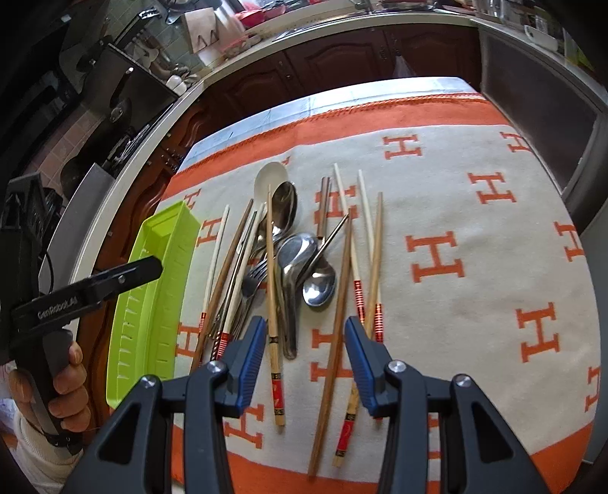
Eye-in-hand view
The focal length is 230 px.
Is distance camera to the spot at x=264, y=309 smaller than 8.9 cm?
No
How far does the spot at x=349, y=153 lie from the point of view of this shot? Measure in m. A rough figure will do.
0.26 m
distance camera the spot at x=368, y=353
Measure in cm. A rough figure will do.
9 cm
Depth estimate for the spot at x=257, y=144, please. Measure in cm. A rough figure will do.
36 cm
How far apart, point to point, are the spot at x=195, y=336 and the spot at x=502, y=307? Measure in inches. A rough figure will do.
12 in
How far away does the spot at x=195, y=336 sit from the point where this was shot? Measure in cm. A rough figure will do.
23 cm
